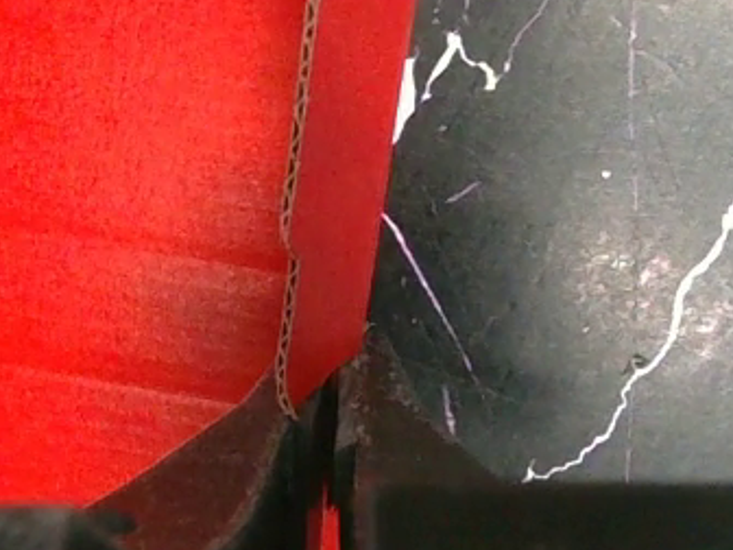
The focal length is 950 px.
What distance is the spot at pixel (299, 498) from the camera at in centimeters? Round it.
around 9cm
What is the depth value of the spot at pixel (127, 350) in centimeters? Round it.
around 16cm
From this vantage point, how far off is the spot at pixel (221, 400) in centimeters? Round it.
around 16cm
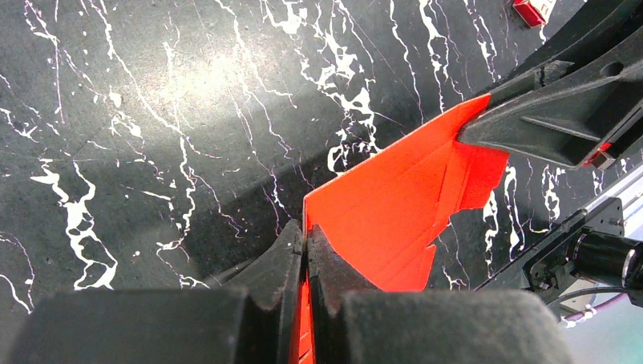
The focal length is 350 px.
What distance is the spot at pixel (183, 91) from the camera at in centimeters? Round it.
around 23cm
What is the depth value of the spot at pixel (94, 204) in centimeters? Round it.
around 21cm
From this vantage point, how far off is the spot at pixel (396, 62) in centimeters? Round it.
around 30cm
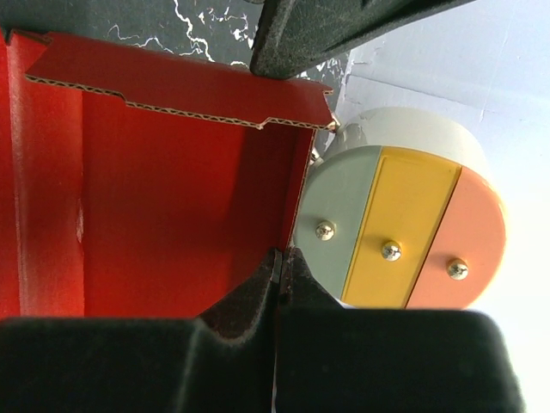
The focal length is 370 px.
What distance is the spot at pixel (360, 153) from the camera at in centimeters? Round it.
around 38cm
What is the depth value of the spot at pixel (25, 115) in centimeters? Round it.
around 11cm
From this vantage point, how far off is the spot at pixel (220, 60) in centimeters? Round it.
around 21cm
